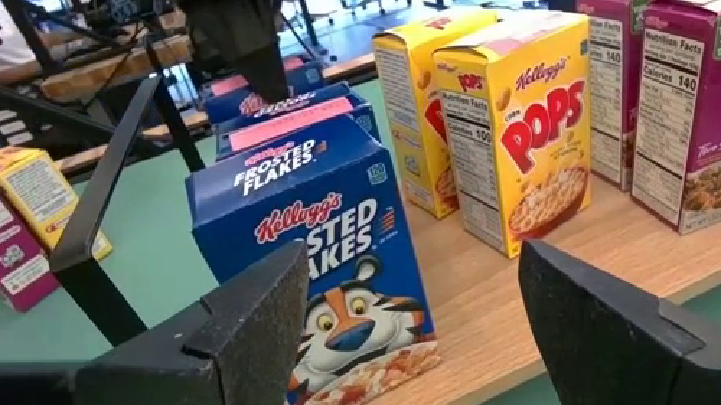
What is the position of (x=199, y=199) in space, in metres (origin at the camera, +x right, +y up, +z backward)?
(-0.055, 0.001, -0.163)

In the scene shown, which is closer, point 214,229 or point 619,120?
point 214,229

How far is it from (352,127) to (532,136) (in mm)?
106

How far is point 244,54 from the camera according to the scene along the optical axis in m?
0.25

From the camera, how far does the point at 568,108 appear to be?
0.24 metres

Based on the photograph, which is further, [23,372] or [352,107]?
[352,107]

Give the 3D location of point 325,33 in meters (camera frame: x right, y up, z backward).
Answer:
(-0.244, 1.181, -3.229)

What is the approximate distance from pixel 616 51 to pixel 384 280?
7.26 inches

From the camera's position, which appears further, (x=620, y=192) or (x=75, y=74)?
(x=75, y=74)

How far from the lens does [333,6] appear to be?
333.4 cm

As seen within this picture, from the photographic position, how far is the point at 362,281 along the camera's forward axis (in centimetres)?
18.5

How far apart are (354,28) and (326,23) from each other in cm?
22.7

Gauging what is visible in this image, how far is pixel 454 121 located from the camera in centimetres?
24.4

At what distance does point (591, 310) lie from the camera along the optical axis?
0.07m

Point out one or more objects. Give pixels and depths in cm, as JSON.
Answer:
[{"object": "table", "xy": [708, 250], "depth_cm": 23.4}]

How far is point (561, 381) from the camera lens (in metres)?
0.09

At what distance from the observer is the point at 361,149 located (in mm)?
166

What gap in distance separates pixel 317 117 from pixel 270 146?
0.084 ft
